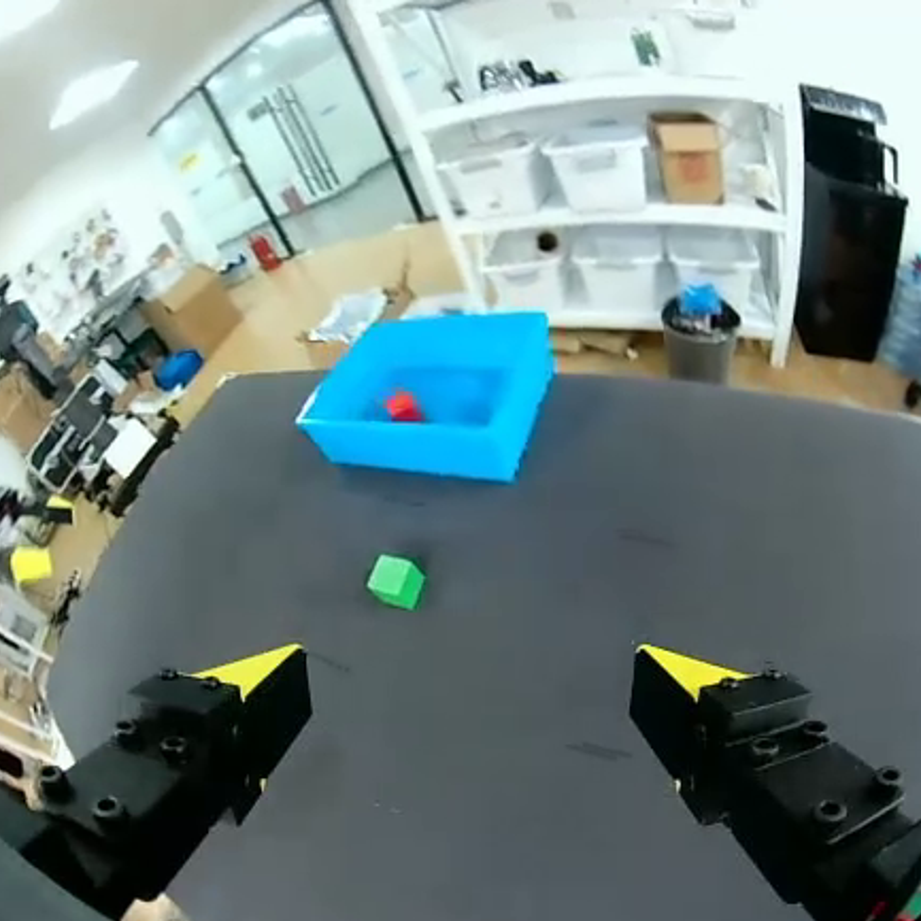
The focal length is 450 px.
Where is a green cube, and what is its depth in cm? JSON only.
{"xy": [392, 581], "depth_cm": 33.4}
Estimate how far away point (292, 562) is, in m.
0.413
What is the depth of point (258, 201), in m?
3.217
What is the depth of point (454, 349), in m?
0.487
